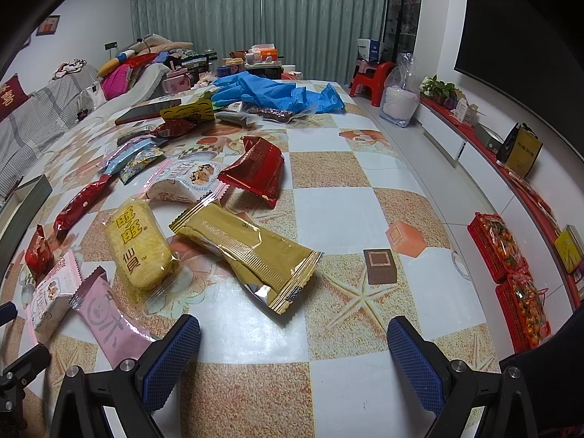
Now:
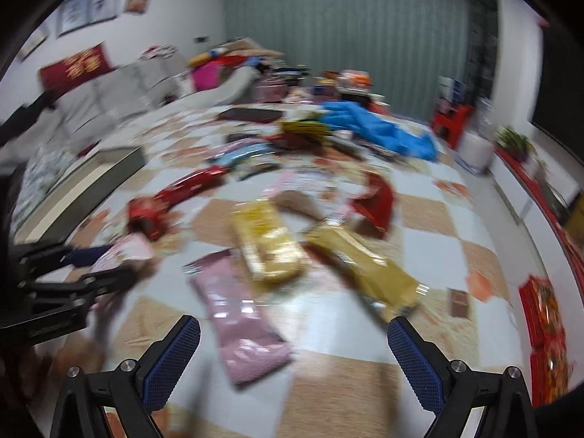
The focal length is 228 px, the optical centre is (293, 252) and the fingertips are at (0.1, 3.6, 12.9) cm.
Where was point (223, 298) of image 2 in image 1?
[102, 320]
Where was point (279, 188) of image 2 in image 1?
[153, 181]
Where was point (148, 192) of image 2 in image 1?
[50, 221]
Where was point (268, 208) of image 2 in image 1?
[137, 208]
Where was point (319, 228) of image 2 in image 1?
[188, 215]
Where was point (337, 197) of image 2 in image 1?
[212, 175]
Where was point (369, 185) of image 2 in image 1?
[247, 150]
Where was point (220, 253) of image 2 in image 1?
[96, 272]
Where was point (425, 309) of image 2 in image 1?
[333, 283]
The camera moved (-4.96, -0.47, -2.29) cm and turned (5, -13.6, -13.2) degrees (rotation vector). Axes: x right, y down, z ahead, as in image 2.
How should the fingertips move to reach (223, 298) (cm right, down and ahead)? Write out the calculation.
Match in image 1: (102, 320)
Lens distortion: too large to triangulate
Depth by eye: about 14.1 cm
Right of the camera: about -4.5 cm
Down from the camera: about 3.0 cm
From the fingertips = (right, down, depth) - fingertips = (-4.5, 3.0, 14.1) - (0.1, 3.6, 12.9) = (-4.6, -0.6, 1.2) cm
Between the fingers? maybe
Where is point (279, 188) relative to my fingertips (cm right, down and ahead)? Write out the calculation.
Match in image 1: (153, 181)
Lens distortion: too large to triangulate
Depth by eye: about 20.9 cm
Right of the camera = (x - centre x) * depth / focal length = (279 - 293) * 20.9 / 228 = -1.3 cm
Down from the camera = (y - centre y) * depth / focal length = (188 - 252) * 20.9 / 228 = -5.9 cm
From the fingertips = (right, down, depth) - fingertips = (-1.3, -5.9, 20.9) - (0.1, 3.6, 12.9) = (-1.4, -9.5, 8.0) cm
Between the fingers? no
